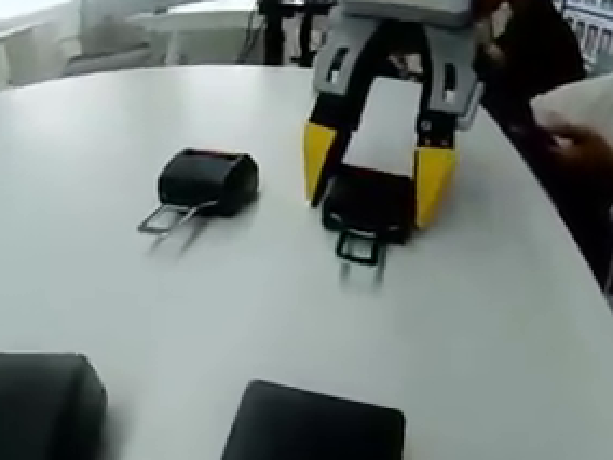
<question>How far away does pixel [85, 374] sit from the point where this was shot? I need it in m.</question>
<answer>0.131 metres</answer>
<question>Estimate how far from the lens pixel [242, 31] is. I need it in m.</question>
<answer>1.966 metres</answer>
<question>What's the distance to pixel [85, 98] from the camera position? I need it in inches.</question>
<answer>21.5 inches</answer>
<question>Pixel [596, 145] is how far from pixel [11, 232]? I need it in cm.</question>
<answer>69.9 centimetres</answer>
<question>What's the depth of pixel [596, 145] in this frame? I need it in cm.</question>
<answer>57.6 centimetres</answer>
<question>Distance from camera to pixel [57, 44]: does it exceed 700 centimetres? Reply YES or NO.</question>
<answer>NO</answer>
